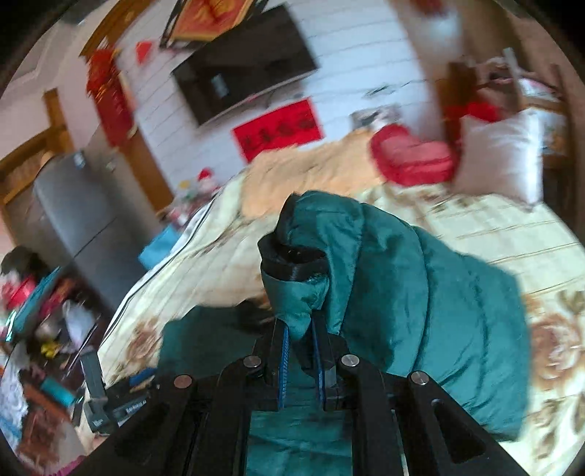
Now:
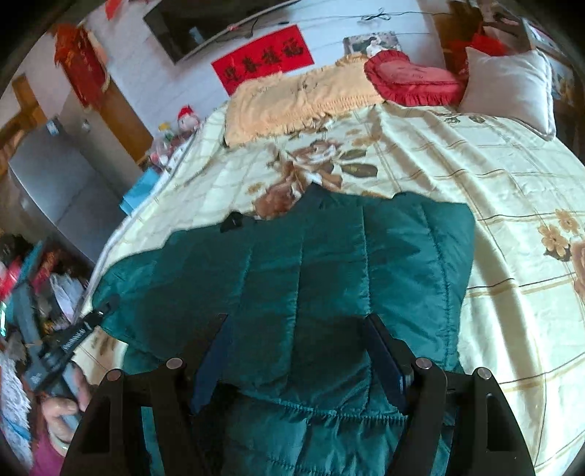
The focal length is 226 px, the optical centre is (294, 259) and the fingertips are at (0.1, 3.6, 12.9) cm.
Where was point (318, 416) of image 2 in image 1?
[297, 448]
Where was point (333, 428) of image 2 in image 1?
[305, 457]
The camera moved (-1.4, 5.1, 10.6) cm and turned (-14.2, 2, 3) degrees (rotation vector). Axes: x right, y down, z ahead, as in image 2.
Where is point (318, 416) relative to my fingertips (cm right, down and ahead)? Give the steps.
Match in image 1: (297, 448)
Lens distortion: too large to triangulate
Depth: about 14.3 cm
Right of the camera: about 1.9 cm
Down from the camera: about 12.1 cm
Offset = (right, down, depth) - fingertips = (1.9, 12.1, 14.3) - (0.1, 3.6, 12.9) = (1.8, 8.5, 1.4) cm
Is that point where the fingertips would close? no
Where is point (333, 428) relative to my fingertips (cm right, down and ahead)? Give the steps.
Match in image 1: (305, 457)
Lens distortion: too large to triangulate
Depth: about 13.2 cm
Right of the camera: about 2.9 cm
Down from the camera: about 12.6 cm
Offset = (right, down, depth) - fingertips = (2.9, 12.6, 13.2) - (0.1, 3.6, 12.9) = (2.8, 9.0, 0.3) cm
Is that point where the fingertips would close? no
